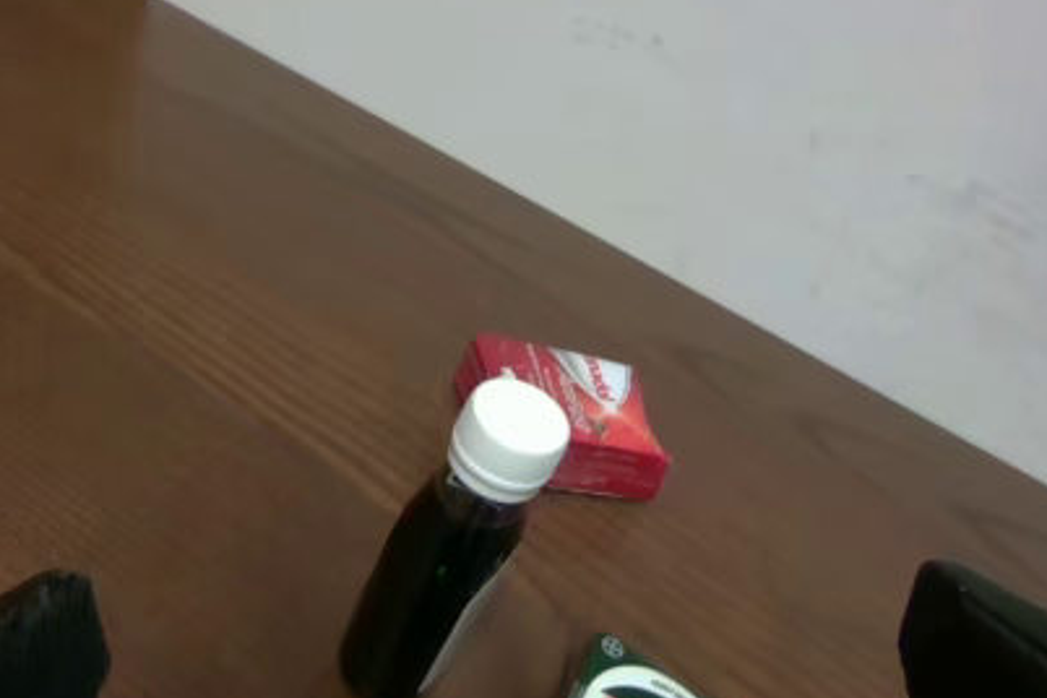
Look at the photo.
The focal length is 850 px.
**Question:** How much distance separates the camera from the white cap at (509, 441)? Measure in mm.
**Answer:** 217

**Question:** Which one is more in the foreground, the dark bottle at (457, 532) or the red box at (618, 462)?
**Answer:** dark bottle

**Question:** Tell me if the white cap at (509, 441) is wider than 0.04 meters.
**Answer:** no

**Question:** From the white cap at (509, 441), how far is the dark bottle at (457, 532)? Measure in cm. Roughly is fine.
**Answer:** 3

